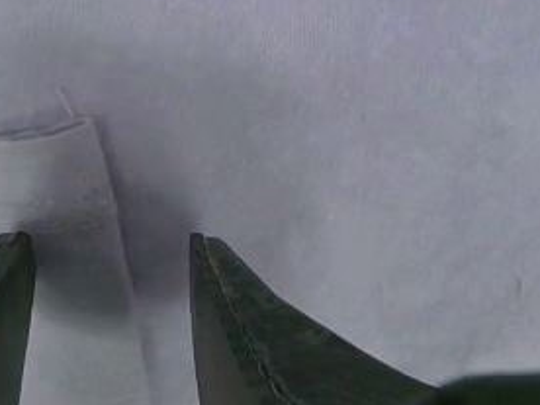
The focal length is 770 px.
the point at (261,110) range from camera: 15 cm.
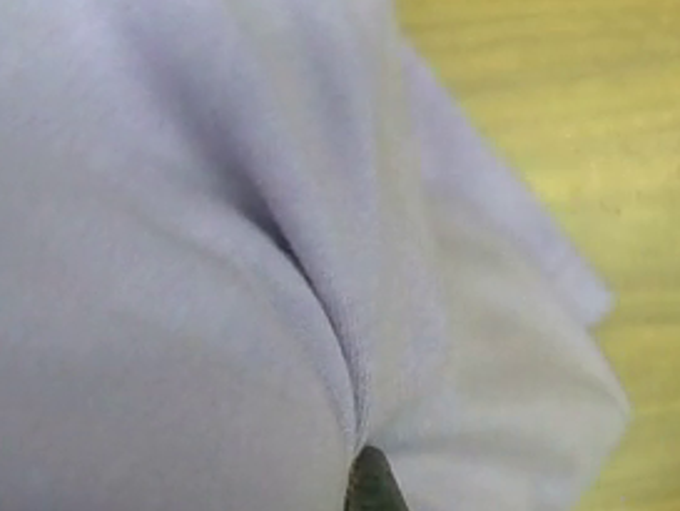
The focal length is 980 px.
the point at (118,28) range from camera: 22 cm.
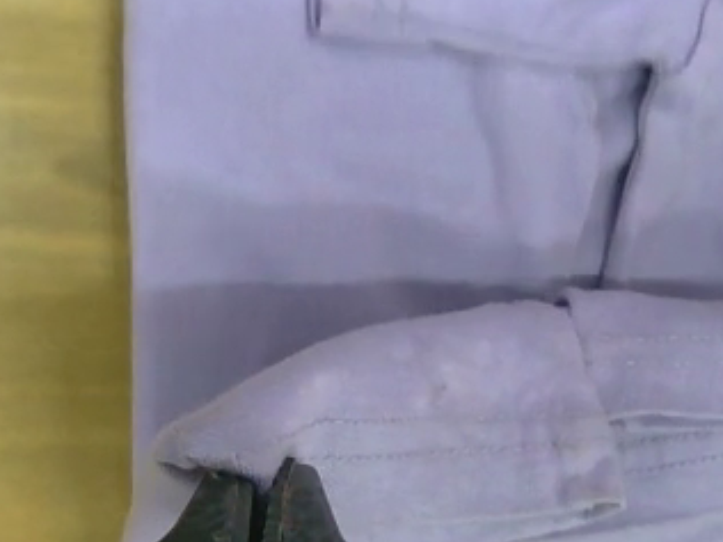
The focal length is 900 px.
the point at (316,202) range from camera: 22 cm.
